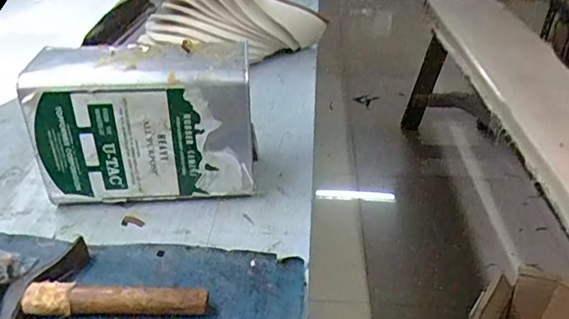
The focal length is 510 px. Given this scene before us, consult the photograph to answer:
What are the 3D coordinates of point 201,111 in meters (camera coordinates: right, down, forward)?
(-0.081, -0.047, 0.500)

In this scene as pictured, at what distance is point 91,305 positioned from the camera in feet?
1.424

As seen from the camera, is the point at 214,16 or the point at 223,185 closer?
the point at 223,185

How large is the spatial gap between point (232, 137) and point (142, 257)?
0.482ft

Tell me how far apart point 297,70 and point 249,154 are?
0.304 meters

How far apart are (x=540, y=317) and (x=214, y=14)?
0.997m

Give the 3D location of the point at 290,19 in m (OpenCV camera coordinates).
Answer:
(0.008, -0.200, 0.729)

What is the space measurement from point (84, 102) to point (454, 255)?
115.1cm

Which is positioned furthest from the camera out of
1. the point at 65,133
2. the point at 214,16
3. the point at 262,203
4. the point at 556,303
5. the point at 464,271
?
the point at 464,271

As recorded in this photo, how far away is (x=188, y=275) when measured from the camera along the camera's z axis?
0.483 meters

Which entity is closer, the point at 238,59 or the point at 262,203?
the point at 238,59

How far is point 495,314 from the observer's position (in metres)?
1.202

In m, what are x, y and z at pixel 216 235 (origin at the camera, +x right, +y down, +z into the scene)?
(-0.070, 0.079, 0.529)

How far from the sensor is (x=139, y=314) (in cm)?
43.9

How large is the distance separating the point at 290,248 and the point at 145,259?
0.464 ft

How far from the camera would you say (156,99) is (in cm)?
49.1

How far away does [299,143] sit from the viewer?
26.13 inches

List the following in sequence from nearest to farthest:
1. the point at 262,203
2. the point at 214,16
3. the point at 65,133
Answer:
the point at 65,133 < the point at 262,203 < the point at 214,16

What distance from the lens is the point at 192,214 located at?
0.554 metres

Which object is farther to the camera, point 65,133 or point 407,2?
point 407,2

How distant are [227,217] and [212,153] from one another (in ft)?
0.237

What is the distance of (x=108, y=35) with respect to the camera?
85.0 centimetres

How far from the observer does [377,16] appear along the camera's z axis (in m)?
1.724
